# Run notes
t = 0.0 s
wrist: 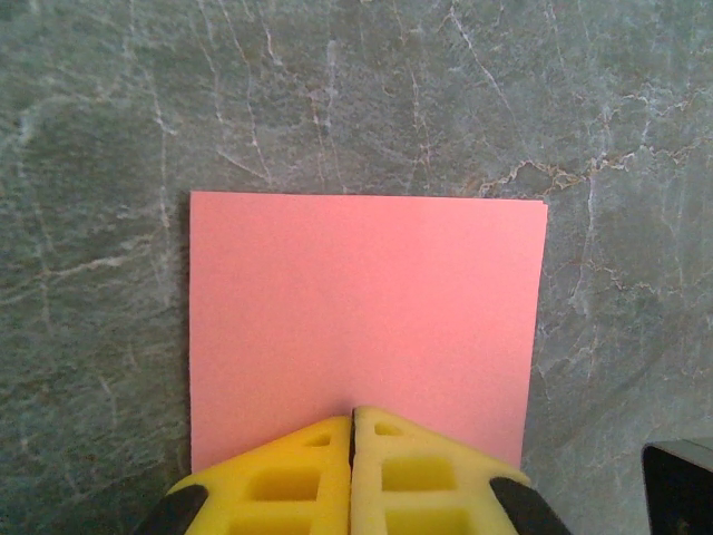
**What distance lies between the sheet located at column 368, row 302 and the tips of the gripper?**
1.1 in.

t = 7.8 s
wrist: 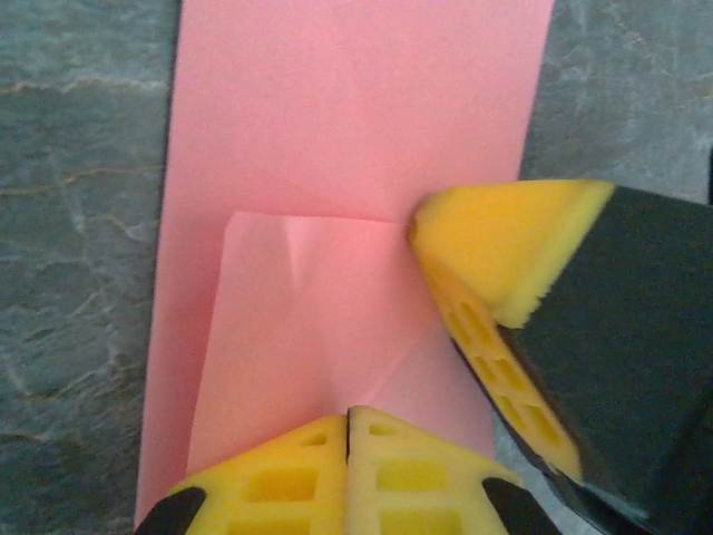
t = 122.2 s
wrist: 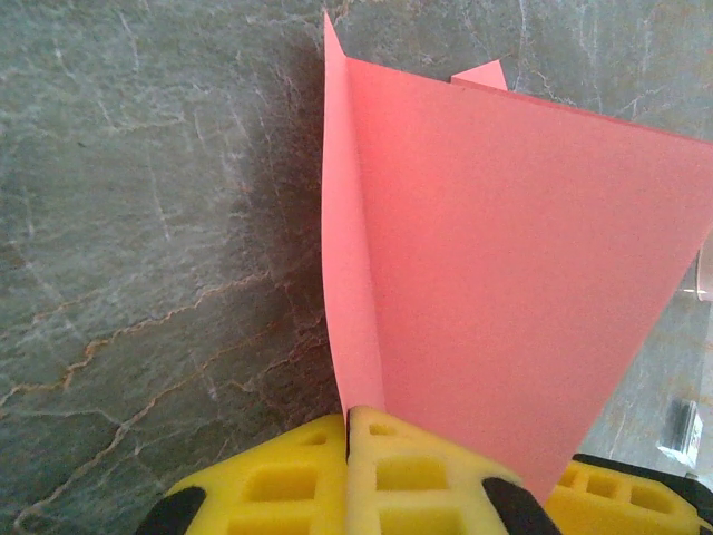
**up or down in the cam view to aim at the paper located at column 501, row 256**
Needs to go up.

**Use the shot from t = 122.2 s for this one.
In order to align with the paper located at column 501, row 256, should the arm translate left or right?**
The paper located at column 501, row 256? right.

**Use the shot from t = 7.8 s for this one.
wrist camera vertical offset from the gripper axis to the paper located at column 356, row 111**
Roughly 2.4 in up.

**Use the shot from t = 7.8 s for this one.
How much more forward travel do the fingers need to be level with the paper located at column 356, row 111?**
Around 1.1 in forward.

